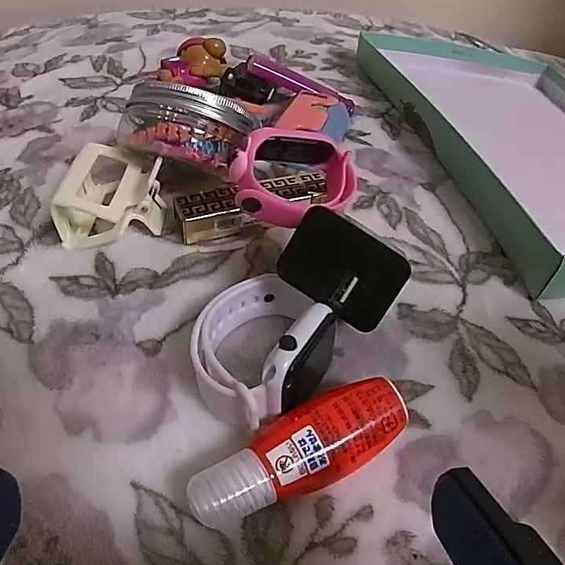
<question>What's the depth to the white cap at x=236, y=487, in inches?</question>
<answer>The depth of the white cap at x=236, y=487 is 5.5in.</answer>
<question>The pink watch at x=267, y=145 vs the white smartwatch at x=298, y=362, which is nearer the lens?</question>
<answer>The nearer to the camera, of the pink watch at x=267, y=145 and the white smartwatch at x=298, y=362, is the white smartwatch.</answer>
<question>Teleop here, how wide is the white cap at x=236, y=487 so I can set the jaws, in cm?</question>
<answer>The white cap at x=236, y=487 has a width of 2.5cm.</answer>
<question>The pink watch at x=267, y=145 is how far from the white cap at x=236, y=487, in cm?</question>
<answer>The straight-line distance between the white cap at x=236, y=487 and the pink watch at x=267, y=145 is 15.2cm.</answer>
